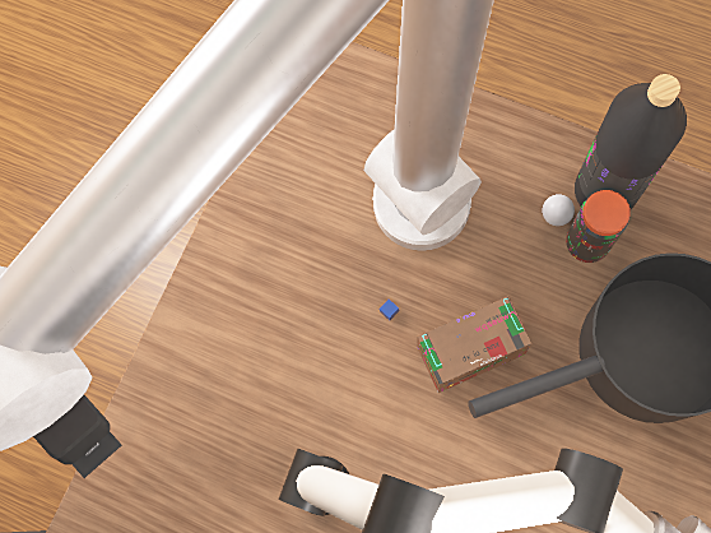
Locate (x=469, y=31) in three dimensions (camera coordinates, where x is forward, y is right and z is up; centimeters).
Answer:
(79.1, 9.8, 20.1)

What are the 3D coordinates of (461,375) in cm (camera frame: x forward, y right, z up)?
(113.5, 13.3, -13.6)

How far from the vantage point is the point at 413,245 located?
1238 mm

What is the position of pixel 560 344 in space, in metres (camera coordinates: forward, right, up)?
(1.214, 0.273, -0.105)

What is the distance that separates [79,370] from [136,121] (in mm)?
204

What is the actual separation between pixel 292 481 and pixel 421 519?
31.1 centimetres

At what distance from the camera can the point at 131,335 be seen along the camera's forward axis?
189.6 centimetres

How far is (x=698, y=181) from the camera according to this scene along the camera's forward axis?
1260 mm

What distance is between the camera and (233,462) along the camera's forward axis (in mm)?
1202

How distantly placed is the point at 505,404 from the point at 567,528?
0.703 feet

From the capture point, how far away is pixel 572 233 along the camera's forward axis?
119.4cm

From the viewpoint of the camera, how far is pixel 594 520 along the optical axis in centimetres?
77.4

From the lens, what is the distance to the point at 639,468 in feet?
3.823

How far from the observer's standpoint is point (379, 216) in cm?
124.3

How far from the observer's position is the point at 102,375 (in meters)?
1.878
